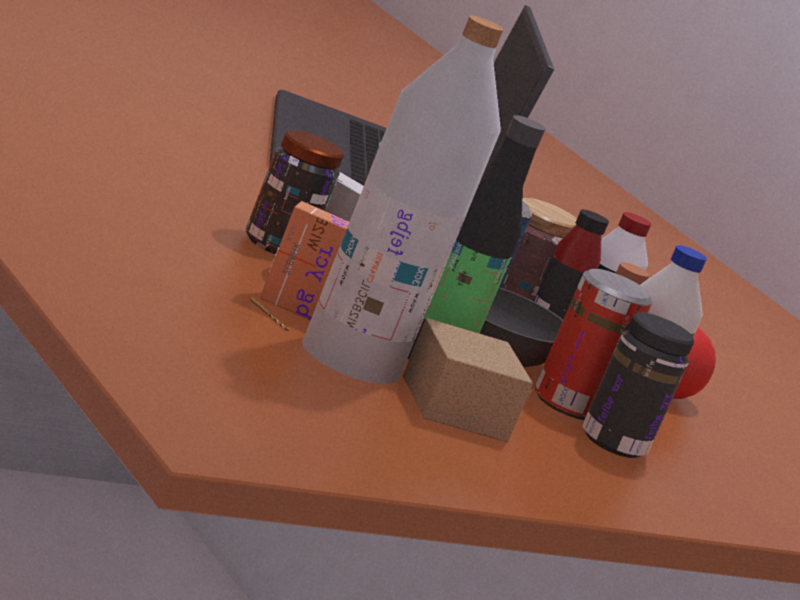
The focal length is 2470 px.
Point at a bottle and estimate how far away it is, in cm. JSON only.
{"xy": [572, 262], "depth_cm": 235.5}
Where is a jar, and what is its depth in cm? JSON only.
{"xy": [293, 184], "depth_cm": 227.1}
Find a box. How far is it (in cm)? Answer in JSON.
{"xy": [467, 380], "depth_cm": 202.4}
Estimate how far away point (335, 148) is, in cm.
229.8
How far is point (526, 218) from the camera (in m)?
2.340
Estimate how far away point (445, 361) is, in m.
2.016
